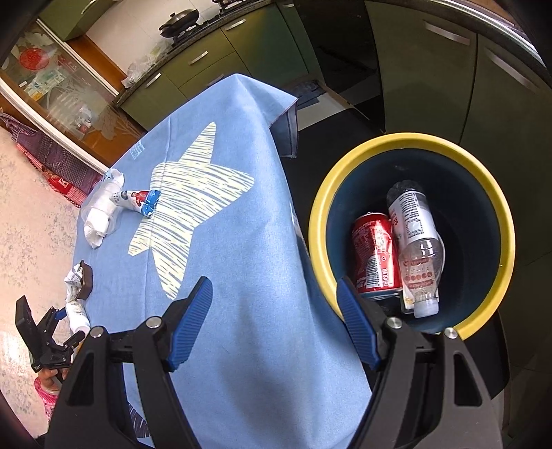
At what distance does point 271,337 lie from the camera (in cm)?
13.7

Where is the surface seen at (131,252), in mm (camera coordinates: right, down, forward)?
(-202, 36, 251)

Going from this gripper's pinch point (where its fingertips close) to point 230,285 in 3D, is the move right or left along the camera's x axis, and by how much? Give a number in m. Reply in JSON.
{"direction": "left", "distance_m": 0.036}

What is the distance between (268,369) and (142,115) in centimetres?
167.0

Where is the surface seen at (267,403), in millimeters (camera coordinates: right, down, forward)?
(-4, 128, 116)

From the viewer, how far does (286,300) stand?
149 mm

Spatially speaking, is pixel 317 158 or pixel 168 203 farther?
pixel 317 158

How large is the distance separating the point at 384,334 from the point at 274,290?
0.095m

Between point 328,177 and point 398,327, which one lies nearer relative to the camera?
point 398,327

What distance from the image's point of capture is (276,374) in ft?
0.406

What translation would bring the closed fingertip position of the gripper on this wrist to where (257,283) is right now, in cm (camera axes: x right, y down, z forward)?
(-1.3, 0.6, 2.9)

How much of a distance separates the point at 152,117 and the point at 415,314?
1.712 m

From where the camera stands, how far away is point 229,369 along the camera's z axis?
138 millimetres

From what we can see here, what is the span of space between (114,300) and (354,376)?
0.320 m

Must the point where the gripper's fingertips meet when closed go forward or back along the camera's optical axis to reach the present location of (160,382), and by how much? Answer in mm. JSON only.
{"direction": "back", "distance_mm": 86}

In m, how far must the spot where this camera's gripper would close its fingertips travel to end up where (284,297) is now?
0.026

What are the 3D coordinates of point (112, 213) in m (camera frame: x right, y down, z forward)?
(-0.316, -0.026, 0.330)

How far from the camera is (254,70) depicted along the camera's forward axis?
3.827 ft

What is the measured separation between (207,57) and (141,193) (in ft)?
4.253

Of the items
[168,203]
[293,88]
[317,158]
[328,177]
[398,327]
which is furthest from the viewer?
[293,88]

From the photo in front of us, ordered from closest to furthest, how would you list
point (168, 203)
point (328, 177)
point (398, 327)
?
point (398, 327), point (328, 177), point (168, 203)

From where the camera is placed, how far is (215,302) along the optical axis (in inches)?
6.57

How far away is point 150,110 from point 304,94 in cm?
112.3

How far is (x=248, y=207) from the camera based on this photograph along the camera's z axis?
0.622ft

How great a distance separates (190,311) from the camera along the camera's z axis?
8.5cm

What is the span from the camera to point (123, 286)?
23.6 centimetres

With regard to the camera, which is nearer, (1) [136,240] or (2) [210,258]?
(2) [210,258]
